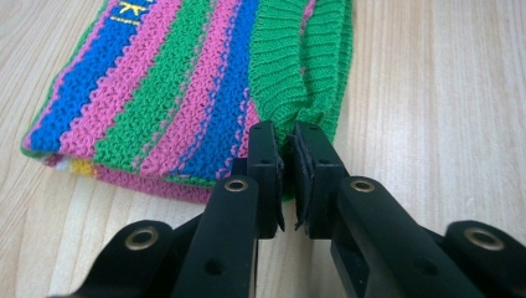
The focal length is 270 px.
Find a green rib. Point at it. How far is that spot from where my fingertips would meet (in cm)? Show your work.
Where the fingertips would meet: at (286, 167), depth ~ 11.4 cm
Green rib: at (292, 93), depth ~ 10.2 cm
Ahead = object depth - fingertip depth = 10.2 - 11.4 = -1.2 cm
Right of the fingertips ~ 0.1 cm
Down from the fingertips ~ -2.8 cm
Total distance = sqrt(ahead**2 + right**2 + down**2) = sqrt((-1.2)**2 + 0.1**2 + (-2.8)**2) = 3.0 cm
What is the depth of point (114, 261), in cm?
5.3
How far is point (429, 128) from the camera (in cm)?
11.1
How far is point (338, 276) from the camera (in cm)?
9.6
